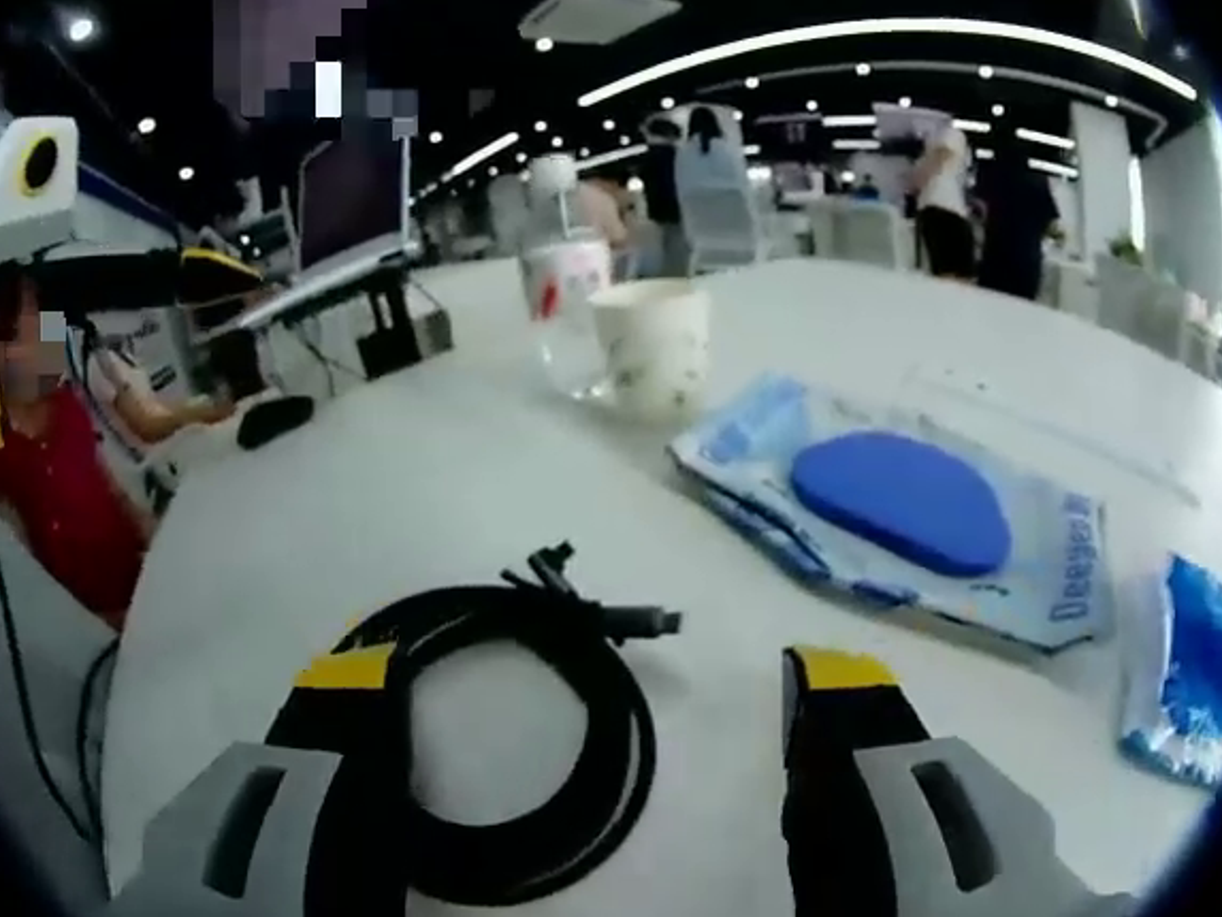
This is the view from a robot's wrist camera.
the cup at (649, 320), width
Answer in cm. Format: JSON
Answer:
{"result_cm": 5.9}
